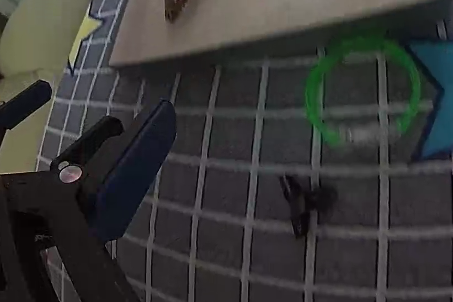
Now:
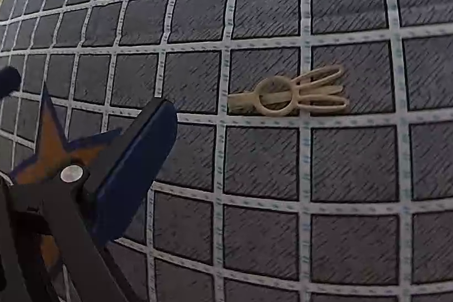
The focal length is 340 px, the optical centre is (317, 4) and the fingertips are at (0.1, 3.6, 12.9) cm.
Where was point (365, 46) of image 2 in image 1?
[432, 300]
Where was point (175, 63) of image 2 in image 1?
[258, 291]
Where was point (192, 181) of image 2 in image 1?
out of view
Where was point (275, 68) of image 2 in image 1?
out of view
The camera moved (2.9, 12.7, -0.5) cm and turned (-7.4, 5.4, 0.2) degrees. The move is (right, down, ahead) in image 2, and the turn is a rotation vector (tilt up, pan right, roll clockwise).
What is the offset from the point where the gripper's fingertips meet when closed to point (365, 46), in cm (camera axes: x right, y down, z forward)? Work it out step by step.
Match in image 1: (432, 300)
Lens distortion: too large to triangulate
Estimated depth: about 15.7 cm
Right of the camera = (x - centre x) * depth / focal length = (365 - 317) * 15.7 / 340 = 2.2 cm
Down from the camera = (y - centre y) * depth / focal length = (46 - 4) * 15.7 / 340 = 1.9 cm
Offset = (right, down, depth) - fingertips = (2.2, 1.9, 15.7) - (0.1, 3.6, 12.9) = (2.1, -1.7, 2.8) cm
Between the fingers? no
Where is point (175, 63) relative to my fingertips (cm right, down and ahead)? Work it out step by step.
Match in image 1: (258, 291)
Lens distortion: too large to triangulate
Estimated depth: about 17.8 cm
Right of the camera: about -8.0 cm
Down from the camera: about 3.3 cm
Offset = (right, down, depth) - fingertips = (-8.0, 3.3, 17.8) - (0.1, 3.6, 12.9) = (-8.1, -0.3, 4.9) cm
Between the fingers? no
